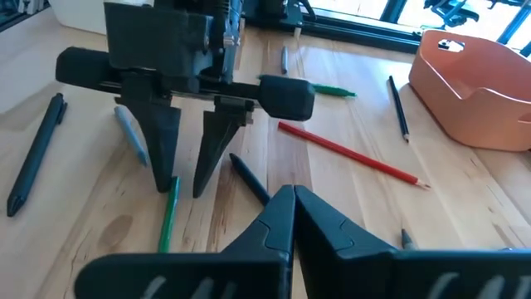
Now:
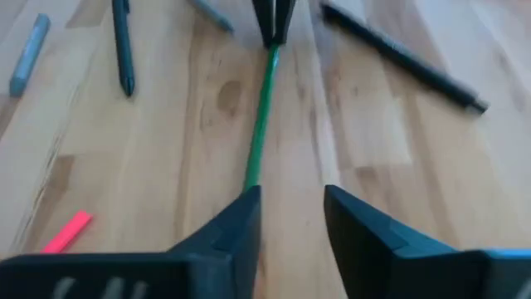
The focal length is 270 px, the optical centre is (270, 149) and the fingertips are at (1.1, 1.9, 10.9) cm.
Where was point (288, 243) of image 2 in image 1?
out of view
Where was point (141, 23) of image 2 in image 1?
[66, 138]
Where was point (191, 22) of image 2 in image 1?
[113, 147]
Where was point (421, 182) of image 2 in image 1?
out of view
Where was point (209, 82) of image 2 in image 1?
[103, 212]
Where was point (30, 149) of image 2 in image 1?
out of view
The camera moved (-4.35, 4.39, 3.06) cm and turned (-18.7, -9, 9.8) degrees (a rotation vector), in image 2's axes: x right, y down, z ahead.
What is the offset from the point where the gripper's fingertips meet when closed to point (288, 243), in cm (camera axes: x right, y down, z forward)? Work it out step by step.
In image 1: out of view, so can't triangulate
Depth ≈ 13.7 cm
Right of the camera = (x − centre x) × depth ÷ focal length = (288 − 270) × 13.7 ÷ 270 = 0.9 cm
Down from the camera = (y − centre y) × depth ÷ focal length = (243 − 149) × 13.7 ÷ 270 = 4.8 cm
From the fingertips = (right, down, depth) − fingertips = (0.9, 4.8, 13.7) − (1.1, 1.9, 10.9) = (-0.2, 2.9, 2.8) cm
Between the fingers? no
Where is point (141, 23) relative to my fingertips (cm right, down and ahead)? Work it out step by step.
In image 1: (66, 138)
Lens distortion: small
With the camera's turn undone = (66, 138) rotated by (18.7, 9, -9.8) degrees = (112, 82)
Disparity in y = 82 − 23 = 59 px
Pixels from centre = 82 − 149 = -67 px
Depth = (focal length × move down − pixels from centre × move ahead) ÷ disparity = (270 × 4.39 − (-67) × 3.06) ÷ 59 = (1185.3 − (-205.02)) ÷ 59 = 1390.32 ÷ 59 = 23.6 cm
Right of the camera ≈ -11.5 cm
Down from the camera ≈ -11.2 cm
From the fingertips = (right, down, depth) − fingertips = (-11.5, -11.2, 23.6) − (1.1, 1.9, 10.9) = (-12.6, -13.1, 12.7) cm
Between the fingers? no
